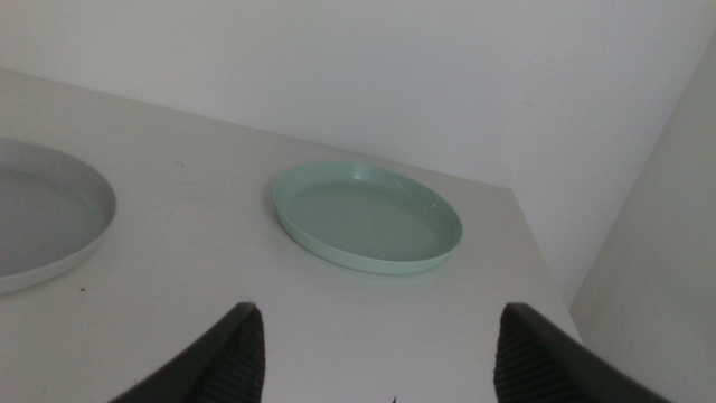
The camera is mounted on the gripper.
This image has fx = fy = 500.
approach-axis distance from the jaw tips to the green bowl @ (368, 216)	376 mm
